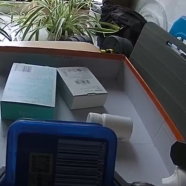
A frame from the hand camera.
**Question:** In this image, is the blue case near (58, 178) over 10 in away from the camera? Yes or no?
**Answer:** No

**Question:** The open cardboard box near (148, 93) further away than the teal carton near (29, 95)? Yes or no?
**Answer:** Yes

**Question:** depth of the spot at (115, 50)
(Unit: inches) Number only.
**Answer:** 50.1

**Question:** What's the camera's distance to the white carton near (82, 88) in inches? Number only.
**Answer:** 13.8

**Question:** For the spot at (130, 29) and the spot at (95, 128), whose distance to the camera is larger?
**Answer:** spot at (130, 29)

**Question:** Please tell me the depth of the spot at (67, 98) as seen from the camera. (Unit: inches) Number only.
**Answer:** 13.6

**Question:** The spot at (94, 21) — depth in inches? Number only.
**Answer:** 52.3

